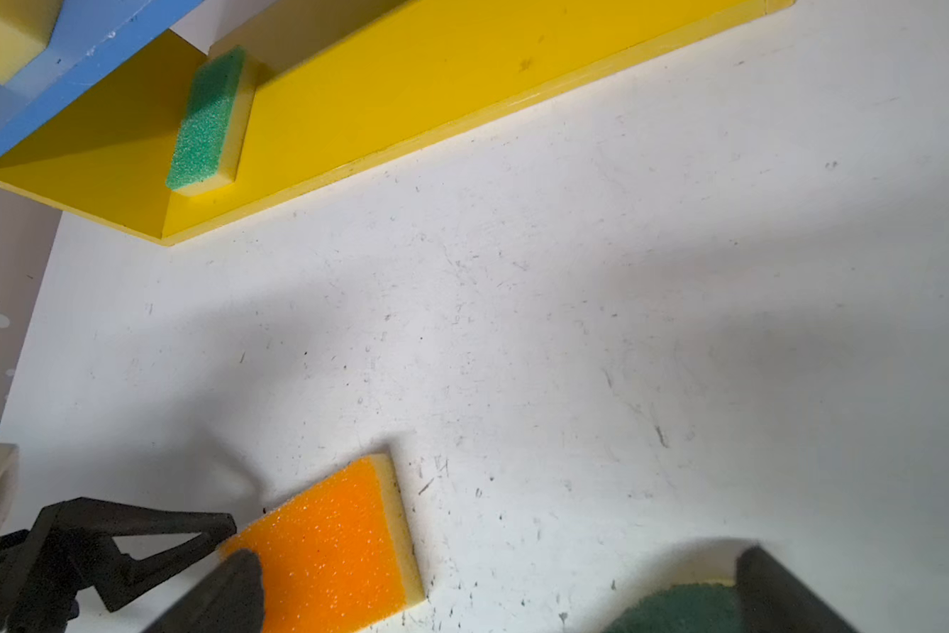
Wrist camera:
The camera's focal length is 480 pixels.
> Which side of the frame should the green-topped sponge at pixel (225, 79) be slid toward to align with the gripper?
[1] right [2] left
[1] right
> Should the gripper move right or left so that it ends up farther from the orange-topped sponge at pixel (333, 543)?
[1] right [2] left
[1] right
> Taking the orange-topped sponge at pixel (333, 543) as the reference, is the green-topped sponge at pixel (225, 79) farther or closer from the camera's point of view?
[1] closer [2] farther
[2] farther
